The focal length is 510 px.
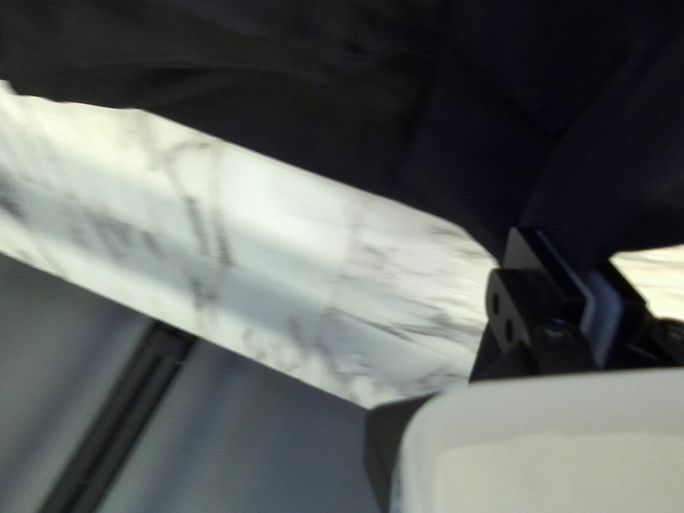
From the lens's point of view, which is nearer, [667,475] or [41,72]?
[667,475]

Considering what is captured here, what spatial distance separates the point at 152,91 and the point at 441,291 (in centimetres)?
23.7

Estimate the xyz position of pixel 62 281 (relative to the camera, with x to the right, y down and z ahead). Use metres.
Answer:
(-0.321, 0.029, 0.593)

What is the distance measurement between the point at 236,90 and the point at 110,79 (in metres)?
0.078

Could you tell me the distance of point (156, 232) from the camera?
17.80 inches

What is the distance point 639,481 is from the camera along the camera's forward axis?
67mm

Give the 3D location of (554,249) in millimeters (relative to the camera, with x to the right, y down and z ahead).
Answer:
(58, -2, 143)

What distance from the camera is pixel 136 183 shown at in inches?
16.18

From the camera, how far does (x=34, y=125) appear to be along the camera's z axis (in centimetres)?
39.7

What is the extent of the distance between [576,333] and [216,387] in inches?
20.01

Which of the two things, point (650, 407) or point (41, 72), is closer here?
point (650, 407)

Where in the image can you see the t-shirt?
[483, 113]

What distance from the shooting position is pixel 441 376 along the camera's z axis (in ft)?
1.556

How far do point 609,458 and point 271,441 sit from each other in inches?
20.60

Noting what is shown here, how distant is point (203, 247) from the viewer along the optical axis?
445mm

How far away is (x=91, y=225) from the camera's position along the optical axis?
1.568 ft

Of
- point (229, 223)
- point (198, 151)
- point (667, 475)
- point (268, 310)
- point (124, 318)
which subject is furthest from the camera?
point (124, 318)

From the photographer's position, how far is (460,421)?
0.254 feet
